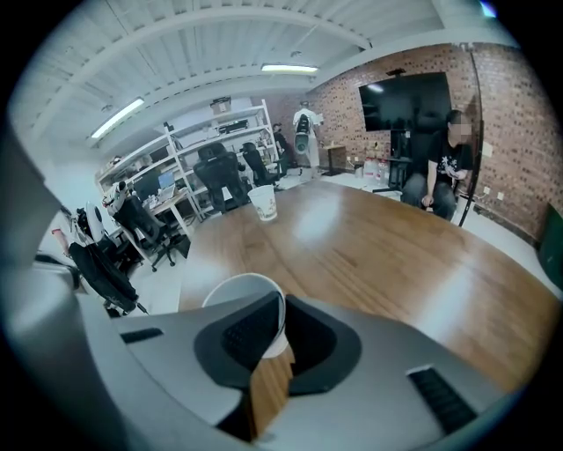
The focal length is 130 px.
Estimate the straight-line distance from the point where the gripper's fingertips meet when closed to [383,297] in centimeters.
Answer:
16.3

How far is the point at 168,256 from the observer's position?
4.959 ft

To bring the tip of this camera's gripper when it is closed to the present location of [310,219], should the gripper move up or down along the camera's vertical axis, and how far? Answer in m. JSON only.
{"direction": "up", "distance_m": 0.063}

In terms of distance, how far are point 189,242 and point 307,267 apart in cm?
189.0

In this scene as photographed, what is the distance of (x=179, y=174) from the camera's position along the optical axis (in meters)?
2.130

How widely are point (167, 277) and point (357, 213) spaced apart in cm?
206.8

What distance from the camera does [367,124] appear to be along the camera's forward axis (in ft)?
4.921

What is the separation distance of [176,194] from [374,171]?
11.462 feet

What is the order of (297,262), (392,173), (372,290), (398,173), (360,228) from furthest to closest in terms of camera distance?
(392,173) > (398,173) > (360,228) > (297,262) > (372,290)

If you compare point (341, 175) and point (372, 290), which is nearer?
point (372, 290)

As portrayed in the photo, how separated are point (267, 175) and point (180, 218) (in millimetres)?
1550

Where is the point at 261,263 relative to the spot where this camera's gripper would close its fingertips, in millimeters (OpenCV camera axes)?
(-31, 27, 150)

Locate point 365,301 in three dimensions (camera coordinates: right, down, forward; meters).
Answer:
(0.116, 0.107, 0.149)

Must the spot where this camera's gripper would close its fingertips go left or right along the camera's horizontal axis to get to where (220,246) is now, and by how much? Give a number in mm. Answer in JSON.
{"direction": "left", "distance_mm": 157}

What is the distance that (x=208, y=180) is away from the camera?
1.413 meters

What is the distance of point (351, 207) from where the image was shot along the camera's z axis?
356 mm

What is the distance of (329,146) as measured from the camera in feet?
9.681

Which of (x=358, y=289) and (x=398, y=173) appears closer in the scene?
(x=358, y=289)

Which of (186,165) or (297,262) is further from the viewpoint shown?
(186,165)

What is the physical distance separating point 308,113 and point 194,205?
301.8 centimetres

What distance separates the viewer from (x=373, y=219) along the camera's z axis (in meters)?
0.287

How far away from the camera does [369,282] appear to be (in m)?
0.170

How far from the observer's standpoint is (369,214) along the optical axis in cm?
30.8

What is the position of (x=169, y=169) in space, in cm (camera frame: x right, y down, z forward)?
(-214.6, -103.7, 200.9)

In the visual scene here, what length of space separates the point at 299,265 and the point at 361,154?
3392mm

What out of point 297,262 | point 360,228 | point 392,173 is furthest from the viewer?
point 392,173

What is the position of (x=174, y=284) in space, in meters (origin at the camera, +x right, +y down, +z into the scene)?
(-1.218, 0.705, 1.203)
